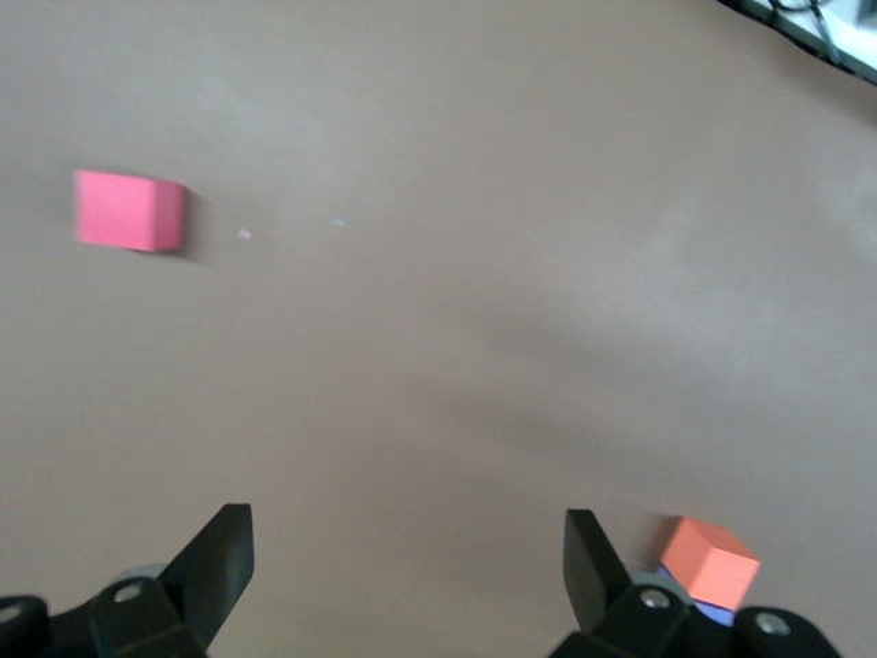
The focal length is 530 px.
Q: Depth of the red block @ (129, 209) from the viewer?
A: It's 44.3 cm away.
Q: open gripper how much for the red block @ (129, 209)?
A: Maybe 6.1 cm.
